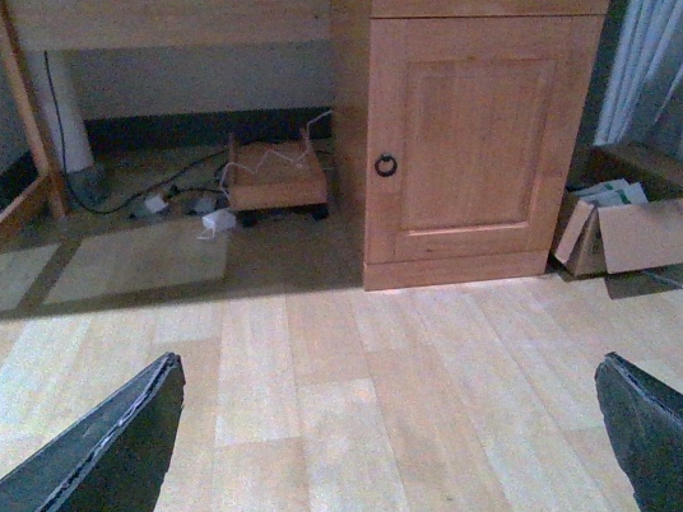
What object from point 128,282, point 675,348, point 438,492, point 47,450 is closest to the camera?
point 47,450

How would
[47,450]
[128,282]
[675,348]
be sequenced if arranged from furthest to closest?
[128,282], [675,348], [47,450]

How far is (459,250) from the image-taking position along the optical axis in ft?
3.356

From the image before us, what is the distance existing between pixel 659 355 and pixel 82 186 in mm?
1421

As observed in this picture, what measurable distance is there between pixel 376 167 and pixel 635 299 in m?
0.582

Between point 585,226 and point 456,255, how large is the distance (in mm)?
255

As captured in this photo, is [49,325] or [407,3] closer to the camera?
[407,3]

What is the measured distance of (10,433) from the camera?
76.2cm

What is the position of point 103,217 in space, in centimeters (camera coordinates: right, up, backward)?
(-64.0, 10.5, -136.6)

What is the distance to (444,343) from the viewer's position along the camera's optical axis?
3.038 ft

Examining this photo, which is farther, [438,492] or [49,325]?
[49,325]

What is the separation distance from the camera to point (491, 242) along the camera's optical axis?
1.023 metres

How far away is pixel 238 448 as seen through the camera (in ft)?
2.427

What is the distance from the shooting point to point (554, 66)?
875 mm

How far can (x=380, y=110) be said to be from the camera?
87.7 centimetres

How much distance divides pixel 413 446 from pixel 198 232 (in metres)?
0.792

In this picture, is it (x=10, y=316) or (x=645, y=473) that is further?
(x=10, y=316)

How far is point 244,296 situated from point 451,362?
44.3cm

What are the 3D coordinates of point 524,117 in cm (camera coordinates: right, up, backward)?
(32.9, 24.9, -91.1)

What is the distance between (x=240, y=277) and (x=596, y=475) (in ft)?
2.494

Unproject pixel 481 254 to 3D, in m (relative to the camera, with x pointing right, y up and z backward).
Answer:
(0.285, 0.004, -1.034)

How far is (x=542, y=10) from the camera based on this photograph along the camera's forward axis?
82.9 centimetres

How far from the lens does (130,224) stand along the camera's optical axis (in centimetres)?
132.2
